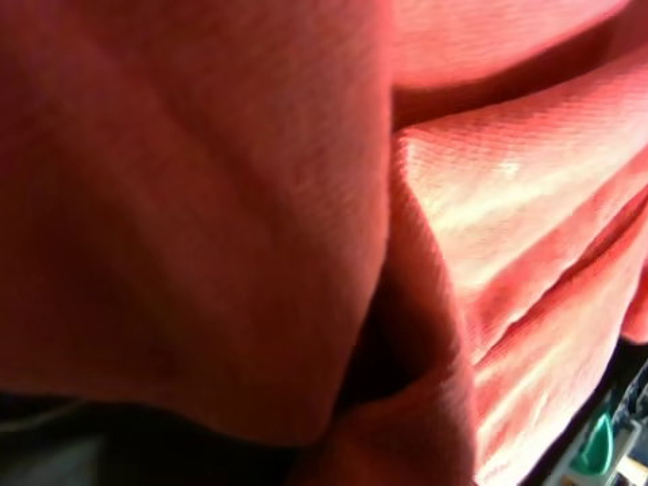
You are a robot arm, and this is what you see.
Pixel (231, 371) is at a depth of 7 cm.
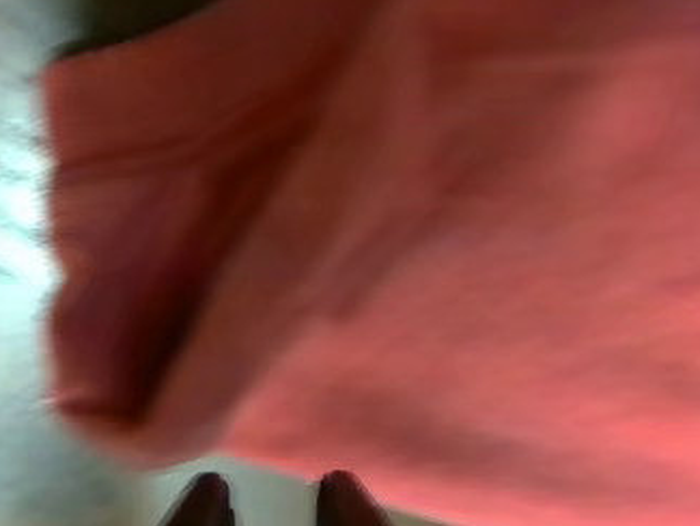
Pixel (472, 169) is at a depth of 11 cm.
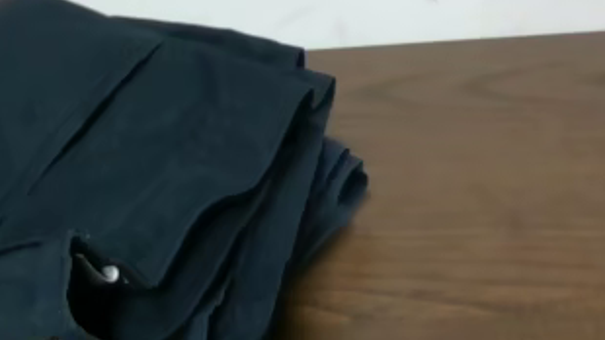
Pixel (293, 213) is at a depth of 29 cm.
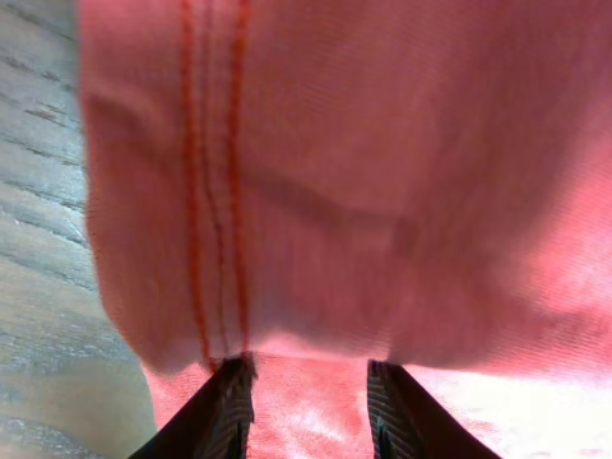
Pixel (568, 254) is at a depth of 9 cm.
